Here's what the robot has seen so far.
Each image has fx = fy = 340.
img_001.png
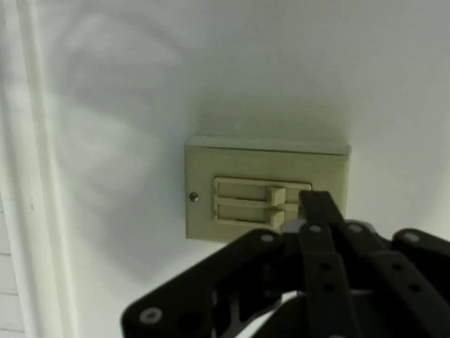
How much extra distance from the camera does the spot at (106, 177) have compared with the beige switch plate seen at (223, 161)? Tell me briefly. Just about 74mm.
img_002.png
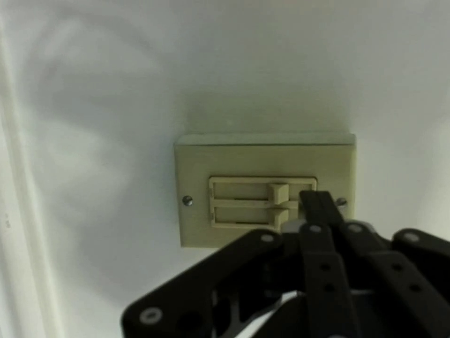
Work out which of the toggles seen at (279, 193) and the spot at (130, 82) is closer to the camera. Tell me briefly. That would be the toggles seen at (279, 193).
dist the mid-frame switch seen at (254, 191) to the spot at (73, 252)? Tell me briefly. It comes to 181mm.
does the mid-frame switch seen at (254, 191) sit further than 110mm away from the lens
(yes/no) yes
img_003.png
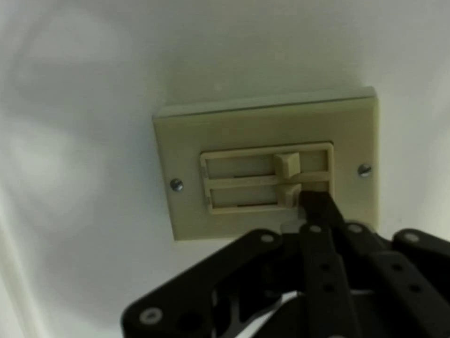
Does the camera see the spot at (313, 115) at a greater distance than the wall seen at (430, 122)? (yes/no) no
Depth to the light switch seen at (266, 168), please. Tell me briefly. 172mm from the camera.
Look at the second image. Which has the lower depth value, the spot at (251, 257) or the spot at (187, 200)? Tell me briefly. Looks like the spot at (251, 257).
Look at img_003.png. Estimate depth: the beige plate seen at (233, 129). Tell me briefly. 171mm from the camera.
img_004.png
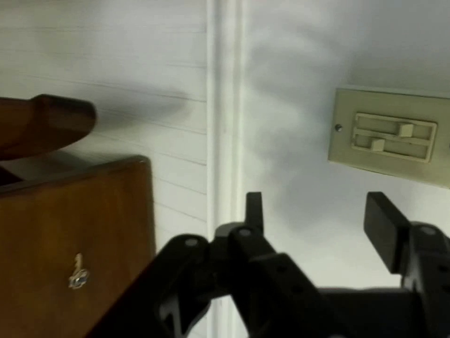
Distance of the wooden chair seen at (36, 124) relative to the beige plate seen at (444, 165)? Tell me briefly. Around 305mm.
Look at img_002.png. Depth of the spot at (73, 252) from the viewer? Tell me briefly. Depth: 303mm.
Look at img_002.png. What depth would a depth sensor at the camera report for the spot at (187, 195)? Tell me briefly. About 223mm from the camera.
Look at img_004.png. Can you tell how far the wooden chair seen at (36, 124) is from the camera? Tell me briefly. Depth: 247mm.
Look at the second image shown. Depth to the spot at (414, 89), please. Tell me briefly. 219mm.
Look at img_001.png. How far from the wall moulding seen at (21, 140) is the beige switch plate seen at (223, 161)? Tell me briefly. I'd say 186mm.
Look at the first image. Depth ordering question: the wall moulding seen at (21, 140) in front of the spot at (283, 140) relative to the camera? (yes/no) no
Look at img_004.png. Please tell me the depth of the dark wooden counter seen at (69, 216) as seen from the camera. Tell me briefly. About 488mm from the camera.
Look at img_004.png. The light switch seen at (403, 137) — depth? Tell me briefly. I'd estimate 276mm.
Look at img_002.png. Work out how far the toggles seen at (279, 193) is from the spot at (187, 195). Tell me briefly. I get 60mm.
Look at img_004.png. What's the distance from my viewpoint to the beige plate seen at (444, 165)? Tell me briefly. The depth is 263mm.
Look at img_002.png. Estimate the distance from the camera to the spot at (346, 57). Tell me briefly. The camera is 222mm from the spot at (346, 57).
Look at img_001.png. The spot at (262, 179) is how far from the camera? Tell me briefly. Close to 230mm.
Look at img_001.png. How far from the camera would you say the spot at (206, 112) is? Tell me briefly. I'd estimate 272mm.
